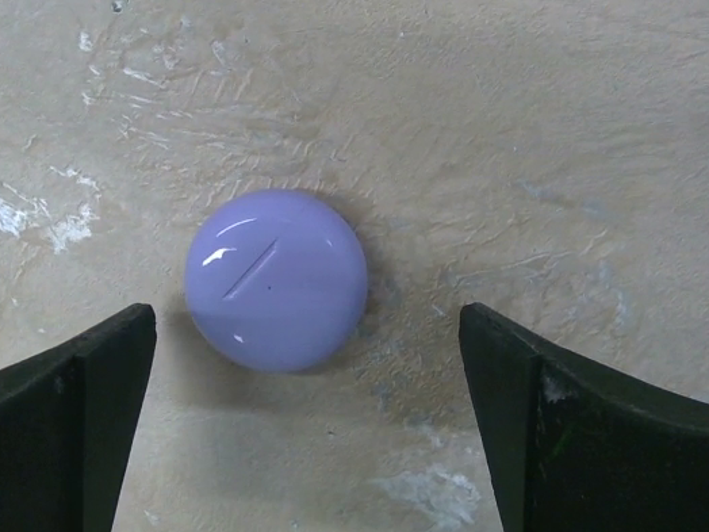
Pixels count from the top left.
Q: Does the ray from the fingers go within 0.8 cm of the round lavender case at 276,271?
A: Nope.
